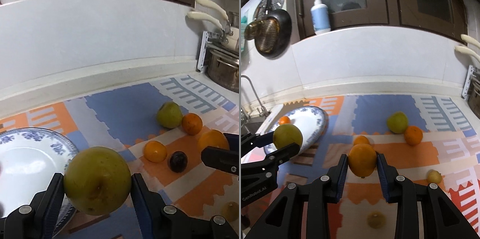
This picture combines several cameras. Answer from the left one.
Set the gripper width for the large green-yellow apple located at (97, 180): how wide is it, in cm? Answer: In reality, the large green-yellow apple located at (97, 180) is 4.3 centimeters wide.
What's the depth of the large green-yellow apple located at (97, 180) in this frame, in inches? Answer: The z-distance from the camera to the large green-yellow apple located at (97, 180) is 3.7 inches.
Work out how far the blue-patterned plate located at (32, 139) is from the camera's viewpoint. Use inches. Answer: The blue-patterned plate located at (32, 139) lies at roughly 11.0 inches from the camera.
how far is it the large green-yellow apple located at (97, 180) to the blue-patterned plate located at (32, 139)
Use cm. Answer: Measured in 3D, the distance from the large green-yellow apple located at (97, 180) to the blue-patterned plate located at (32, 139) is 21.7 centimeters.
